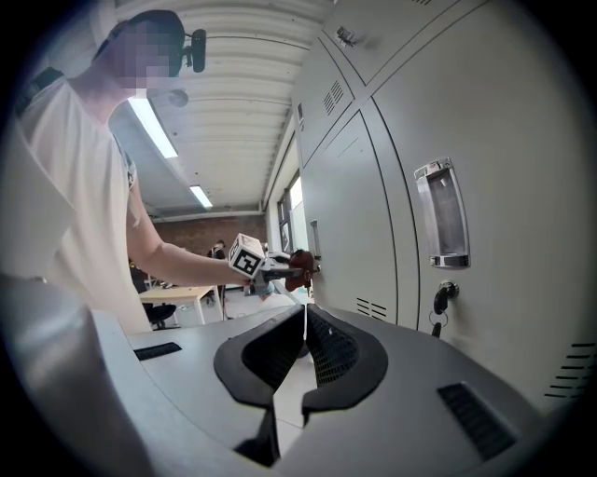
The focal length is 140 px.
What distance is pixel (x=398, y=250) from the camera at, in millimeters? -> 157
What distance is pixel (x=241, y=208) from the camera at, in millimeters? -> 3873
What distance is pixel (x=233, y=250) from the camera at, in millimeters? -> 321
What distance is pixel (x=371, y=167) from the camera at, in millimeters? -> 184
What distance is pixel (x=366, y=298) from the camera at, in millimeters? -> 213
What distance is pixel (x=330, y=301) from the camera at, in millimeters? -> 320
